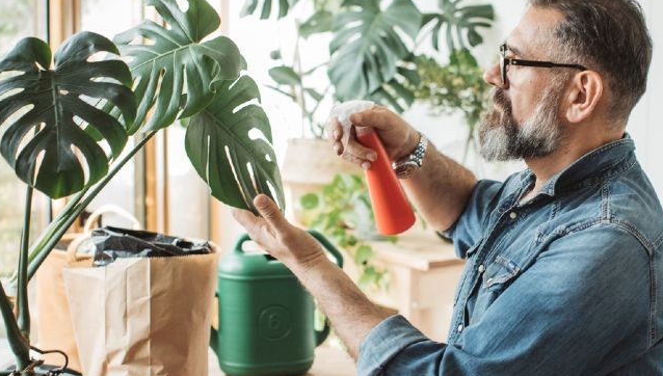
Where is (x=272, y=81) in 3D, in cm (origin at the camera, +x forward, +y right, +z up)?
(340, -25, 46)

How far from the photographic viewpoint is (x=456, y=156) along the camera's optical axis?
294 cm

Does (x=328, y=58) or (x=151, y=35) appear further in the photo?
(x=328, y=58)

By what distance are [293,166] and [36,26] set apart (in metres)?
1.06

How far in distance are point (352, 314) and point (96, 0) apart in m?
1.76

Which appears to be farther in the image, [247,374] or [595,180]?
[247,374]

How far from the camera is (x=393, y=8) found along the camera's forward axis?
2.75 m

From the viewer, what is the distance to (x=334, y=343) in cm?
326

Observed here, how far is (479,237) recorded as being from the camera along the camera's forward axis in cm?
167

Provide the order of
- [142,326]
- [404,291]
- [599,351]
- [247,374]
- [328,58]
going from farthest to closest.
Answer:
[328,58], [404,291], [247,374], [142,326], [599,351]

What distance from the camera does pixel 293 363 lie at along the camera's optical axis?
5.46 ft

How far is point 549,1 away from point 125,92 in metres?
0.76

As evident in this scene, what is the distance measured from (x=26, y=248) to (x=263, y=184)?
1.34 feet

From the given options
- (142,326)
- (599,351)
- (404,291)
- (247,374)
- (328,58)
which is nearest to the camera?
(599,351)

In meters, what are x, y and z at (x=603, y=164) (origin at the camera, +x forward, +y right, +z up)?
(1.31, 0.45, 0.04)

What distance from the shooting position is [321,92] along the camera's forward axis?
3471 millimetres

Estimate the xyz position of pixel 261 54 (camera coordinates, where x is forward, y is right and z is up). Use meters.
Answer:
(3.63, -0.32, 0.61)

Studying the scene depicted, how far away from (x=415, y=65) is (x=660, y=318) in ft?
6.67

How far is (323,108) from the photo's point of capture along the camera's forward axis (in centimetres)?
345

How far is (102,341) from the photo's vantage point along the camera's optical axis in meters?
1.35

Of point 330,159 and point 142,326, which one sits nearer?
point 142,326

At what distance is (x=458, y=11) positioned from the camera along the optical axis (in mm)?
2840

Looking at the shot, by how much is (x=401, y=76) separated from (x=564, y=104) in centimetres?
155
